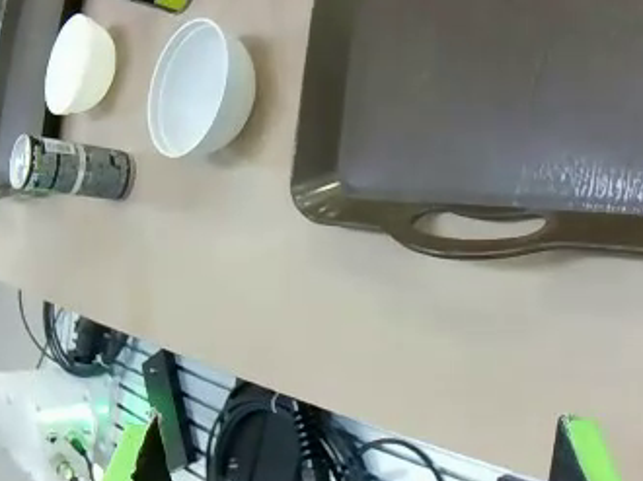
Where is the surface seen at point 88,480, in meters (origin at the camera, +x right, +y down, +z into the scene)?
(-0.337, 0.343, 0.942)

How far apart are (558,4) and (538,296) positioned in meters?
0.163

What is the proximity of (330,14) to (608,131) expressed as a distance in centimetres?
22.1

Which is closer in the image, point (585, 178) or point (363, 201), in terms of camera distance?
point (585, 178)

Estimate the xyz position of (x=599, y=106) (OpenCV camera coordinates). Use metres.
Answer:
(0.144, -0.070, 0.344)

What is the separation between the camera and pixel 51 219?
2.740ft

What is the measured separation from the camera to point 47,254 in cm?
83.7

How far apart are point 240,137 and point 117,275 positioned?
0.226m

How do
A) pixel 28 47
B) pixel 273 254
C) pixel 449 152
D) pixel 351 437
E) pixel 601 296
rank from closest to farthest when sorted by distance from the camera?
1. pixel 601 296
2. pixel 449 152
3. pixel 273 254
4. pixel 351 437
5. pixel 28 47

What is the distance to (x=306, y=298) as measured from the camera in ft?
1.612

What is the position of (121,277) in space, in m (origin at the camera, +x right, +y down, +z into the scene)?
(-0.200, 0.037, 0.689)

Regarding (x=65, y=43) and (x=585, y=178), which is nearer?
(x=585, y=178)

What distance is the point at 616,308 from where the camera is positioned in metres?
0.329

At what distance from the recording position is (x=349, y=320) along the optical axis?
46.1cm

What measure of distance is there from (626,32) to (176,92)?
1.289ft

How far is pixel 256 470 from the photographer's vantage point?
0.716m

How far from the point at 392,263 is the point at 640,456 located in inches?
7.57

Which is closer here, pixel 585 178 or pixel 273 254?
pixel 585 178

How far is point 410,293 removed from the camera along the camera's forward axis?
427mm

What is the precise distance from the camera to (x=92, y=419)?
0.973m

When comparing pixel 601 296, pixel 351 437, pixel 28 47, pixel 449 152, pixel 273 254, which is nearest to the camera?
pixel 601 296

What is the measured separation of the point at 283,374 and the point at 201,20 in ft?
0.931

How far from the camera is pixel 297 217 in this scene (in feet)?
1.660
